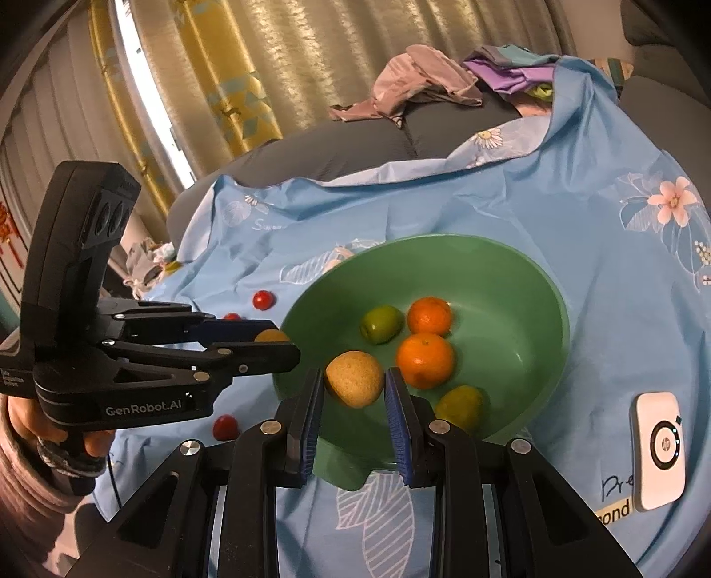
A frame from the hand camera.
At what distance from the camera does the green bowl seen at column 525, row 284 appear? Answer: It's 7.1 inches away.
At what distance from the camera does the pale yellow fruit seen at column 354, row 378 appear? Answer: It's 4.4 inches away.
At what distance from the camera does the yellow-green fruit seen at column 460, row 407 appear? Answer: It's 6.2 inches away.
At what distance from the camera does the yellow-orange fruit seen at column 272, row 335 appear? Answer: It's 6.5 inches away.
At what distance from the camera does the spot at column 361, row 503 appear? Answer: It's 6.1 inches away.
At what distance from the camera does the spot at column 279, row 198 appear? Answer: It's 22.5 inches away.
